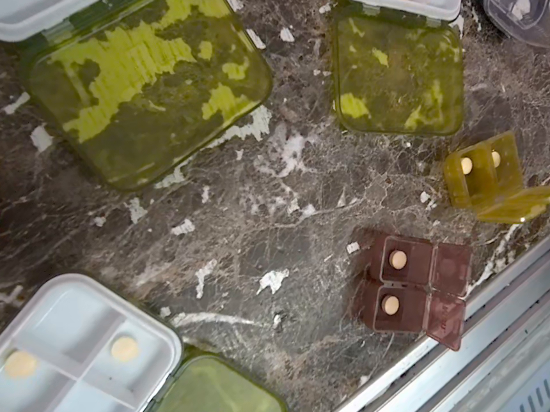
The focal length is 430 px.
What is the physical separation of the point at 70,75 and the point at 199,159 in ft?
0.211

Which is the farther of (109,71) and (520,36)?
(520,36)

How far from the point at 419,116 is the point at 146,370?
0.214m

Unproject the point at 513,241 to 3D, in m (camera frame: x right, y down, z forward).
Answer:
(0.191, 0.026, 0.314)

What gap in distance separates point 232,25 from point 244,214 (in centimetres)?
9.5

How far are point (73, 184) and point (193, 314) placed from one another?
81 mm

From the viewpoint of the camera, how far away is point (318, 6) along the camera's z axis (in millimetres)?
259

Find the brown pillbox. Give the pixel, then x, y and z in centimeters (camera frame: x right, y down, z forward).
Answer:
(408, 282), at (8.4, 4.5, 25.8)

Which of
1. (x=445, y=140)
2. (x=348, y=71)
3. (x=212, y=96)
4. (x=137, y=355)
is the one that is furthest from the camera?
(x=445, y=140)

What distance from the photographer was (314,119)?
0.260 m

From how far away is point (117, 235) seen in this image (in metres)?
0.230

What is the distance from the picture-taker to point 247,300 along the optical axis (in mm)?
249

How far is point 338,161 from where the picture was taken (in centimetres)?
26.5

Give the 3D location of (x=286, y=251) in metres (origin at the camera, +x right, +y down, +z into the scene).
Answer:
(0.009, 0.025, 0.256)

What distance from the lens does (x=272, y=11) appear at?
0.823 feet

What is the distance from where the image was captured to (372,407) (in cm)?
27.8

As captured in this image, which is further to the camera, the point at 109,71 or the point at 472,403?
the point at 472,403

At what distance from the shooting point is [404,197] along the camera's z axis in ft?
0.919
